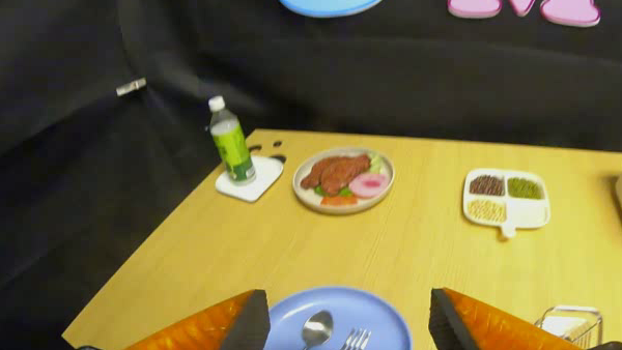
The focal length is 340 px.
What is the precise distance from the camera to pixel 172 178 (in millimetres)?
1106

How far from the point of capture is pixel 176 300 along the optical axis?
488mm

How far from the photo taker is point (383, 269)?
48.5 cm

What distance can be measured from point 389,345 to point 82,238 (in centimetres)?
93.2

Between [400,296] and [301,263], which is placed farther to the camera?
[301,263]

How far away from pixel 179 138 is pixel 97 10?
557 millimetres

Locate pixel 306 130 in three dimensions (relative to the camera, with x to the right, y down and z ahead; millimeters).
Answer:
(-15, -143, 956)

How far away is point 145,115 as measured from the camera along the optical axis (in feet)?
3.222

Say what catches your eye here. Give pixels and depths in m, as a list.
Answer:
- white coaster [251,180]: 0.743 m
- wooden table [408,253]: 0.502 m

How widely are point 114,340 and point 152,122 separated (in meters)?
0.793

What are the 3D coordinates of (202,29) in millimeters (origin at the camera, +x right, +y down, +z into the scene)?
(-309, -449, 820)

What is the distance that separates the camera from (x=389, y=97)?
0.787 m

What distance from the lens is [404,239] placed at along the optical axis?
0.529 metres

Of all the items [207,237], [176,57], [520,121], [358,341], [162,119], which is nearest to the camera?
[358,341]

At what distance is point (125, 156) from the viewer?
95.9cm

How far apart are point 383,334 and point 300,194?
0.351m

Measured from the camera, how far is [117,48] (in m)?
0.834

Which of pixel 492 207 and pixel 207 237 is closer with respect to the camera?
pixel 492 207
